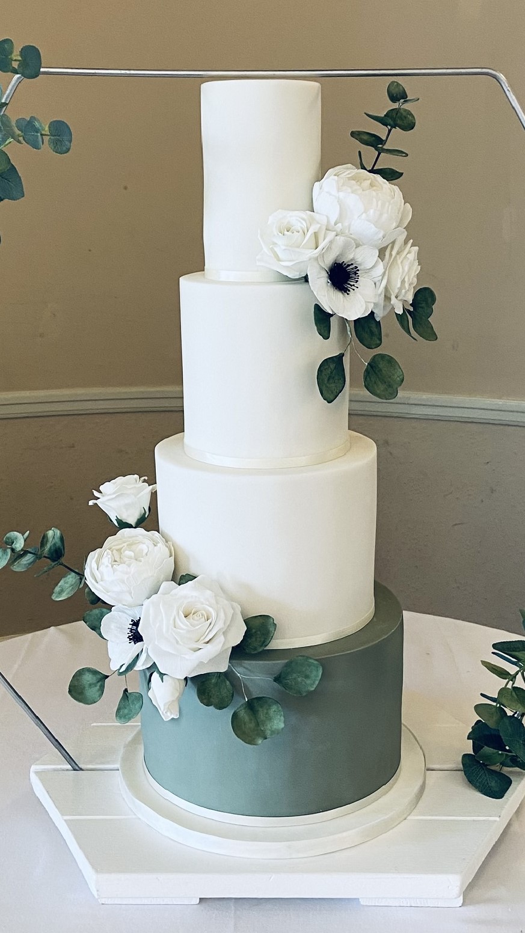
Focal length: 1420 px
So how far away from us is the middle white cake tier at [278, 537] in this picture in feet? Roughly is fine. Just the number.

4

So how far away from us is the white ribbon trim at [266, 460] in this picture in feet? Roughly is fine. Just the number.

4

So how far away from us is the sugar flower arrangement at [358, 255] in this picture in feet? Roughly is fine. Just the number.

4

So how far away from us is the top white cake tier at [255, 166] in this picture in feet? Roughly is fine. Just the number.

4

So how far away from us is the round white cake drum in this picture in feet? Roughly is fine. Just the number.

4

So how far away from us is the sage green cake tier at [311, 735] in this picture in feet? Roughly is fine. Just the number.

4

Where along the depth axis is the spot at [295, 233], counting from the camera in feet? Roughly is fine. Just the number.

4

